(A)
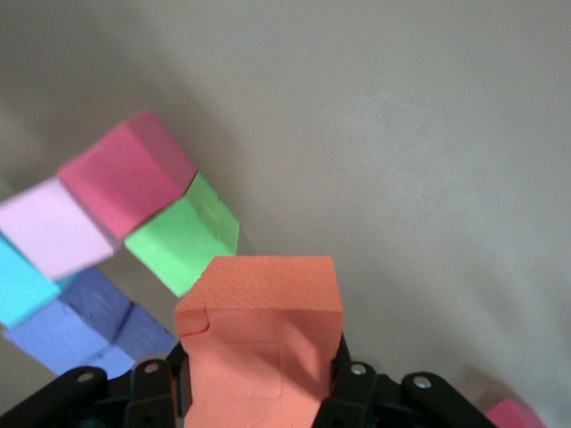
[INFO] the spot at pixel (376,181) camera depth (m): 0.302
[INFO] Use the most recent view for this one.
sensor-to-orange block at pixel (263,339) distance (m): 0.124
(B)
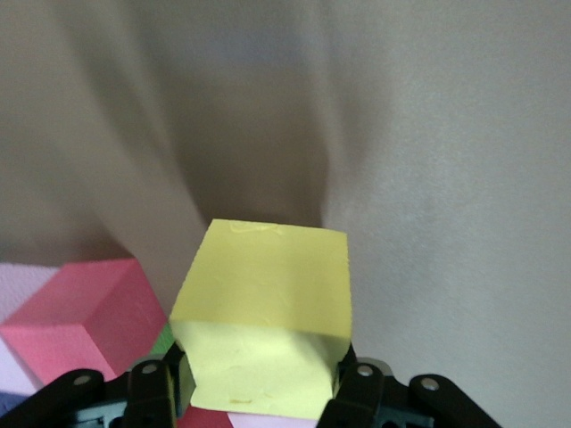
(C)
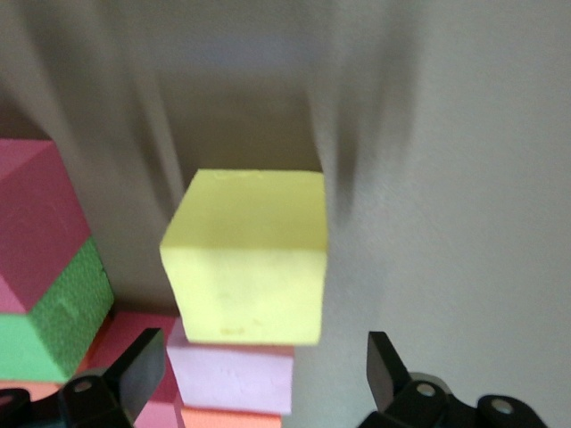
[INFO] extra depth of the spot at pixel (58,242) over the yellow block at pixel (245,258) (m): 0.054
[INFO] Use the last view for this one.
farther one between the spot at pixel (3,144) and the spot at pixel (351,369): spot at pixel (351,369)
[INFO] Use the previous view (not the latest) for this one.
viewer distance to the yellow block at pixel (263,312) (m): 0.117
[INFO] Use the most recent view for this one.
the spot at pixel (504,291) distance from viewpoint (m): 0.212
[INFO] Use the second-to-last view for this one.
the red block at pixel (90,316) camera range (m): 0.194
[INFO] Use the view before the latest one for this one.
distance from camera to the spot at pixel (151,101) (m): 0.176
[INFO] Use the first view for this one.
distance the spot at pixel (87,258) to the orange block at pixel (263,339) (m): 0.190
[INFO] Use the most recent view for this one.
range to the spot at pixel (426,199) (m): 0.176
